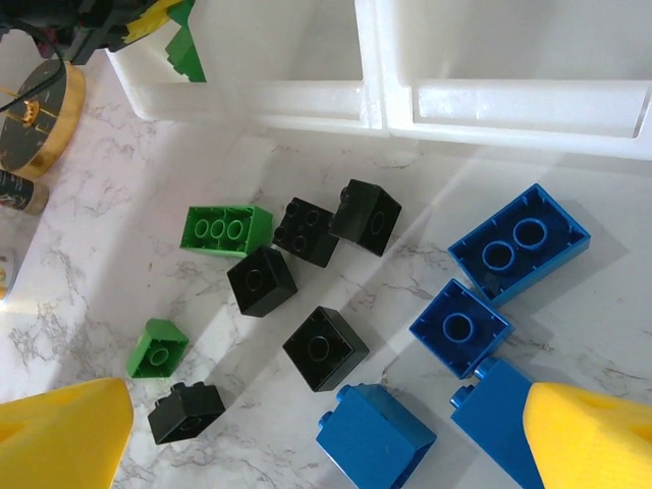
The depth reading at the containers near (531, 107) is 167 mm.
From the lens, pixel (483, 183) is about 208 mm away.
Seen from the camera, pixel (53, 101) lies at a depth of 469 mm.
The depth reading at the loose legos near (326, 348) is 207 mm.
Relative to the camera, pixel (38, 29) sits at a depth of 218 mm.
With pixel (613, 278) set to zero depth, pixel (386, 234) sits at 55 mm.
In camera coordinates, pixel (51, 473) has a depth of 69 mm.
